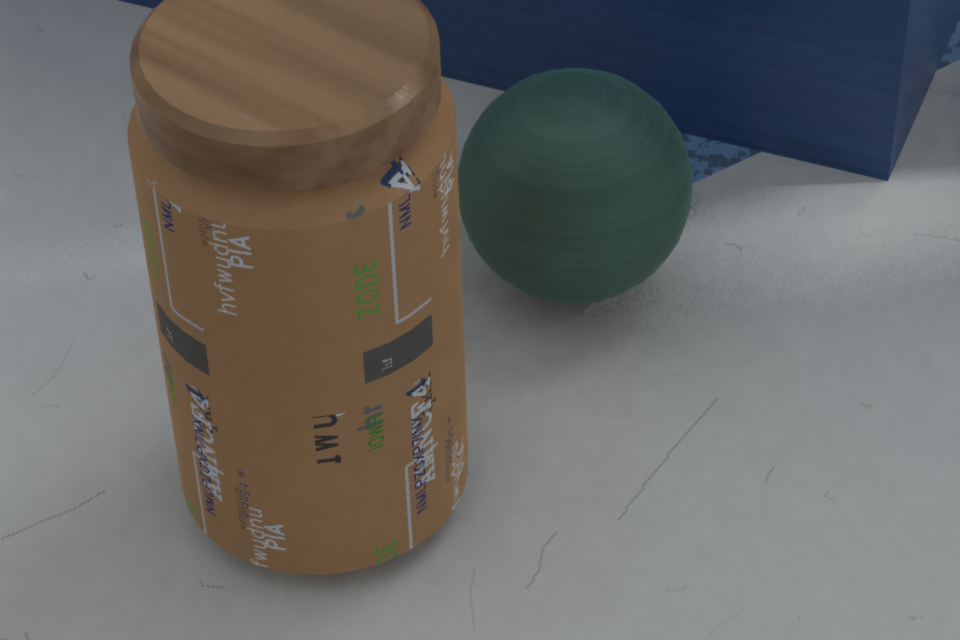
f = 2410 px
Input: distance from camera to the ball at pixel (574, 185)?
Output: 55.2 centimeters
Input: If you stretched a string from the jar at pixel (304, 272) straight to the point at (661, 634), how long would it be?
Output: 11.9 centimeters
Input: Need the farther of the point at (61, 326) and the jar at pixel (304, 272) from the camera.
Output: the point at (61, 326)
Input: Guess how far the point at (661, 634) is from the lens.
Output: 51.6 centimeters
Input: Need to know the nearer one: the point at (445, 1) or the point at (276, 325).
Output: the point at (276, 325)
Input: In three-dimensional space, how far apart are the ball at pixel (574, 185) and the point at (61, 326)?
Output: 13.4 centimeters
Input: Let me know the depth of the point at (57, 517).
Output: 54.5 centimeters
